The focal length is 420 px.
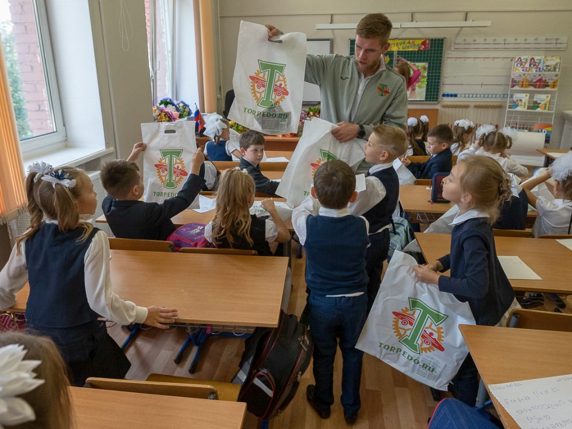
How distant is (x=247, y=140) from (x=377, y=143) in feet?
4.13

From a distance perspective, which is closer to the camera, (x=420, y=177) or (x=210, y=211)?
(x=210, y=211)

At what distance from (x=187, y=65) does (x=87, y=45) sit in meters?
2.97

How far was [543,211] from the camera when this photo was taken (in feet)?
8.52

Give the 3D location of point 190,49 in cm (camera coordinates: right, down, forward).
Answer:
(-139, -240, 605)

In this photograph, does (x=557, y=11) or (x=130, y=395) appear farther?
(x=557, y=11)

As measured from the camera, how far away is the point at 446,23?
639 cm

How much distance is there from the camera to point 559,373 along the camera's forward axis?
4.05ft

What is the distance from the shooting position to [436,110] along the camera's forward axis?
705cm

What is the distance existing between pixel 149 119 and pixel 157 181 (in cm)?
199

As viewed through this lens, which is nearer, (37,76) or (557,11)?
(37,76)

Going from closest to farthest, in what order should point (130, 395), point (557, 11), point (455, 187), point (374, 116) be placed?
point (130, 395) → point (455, 187) → point (374, 116) → point (557, 11)

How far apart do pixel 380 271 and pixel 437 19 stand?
5761mm

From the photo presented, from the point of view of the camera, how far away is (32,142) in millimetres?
3133

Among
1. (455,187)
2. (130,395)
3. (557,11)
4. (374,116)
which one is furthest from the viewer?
(557,11)

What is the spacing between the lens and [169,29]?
227 inches

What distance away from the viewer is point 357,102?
227cm

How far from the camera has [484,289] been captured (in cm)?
150

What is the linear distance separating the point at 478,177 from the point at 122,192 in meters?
1.66

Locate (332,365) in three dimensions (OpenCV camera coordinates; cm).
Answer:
(21, 67, 185)

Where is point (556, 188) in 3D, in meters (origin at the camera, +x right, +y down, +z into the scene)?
(1.66, -0.16, 2.55)

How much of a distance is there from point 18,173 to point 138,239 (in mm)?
974

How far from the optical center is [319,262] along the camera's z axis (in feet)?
5.58
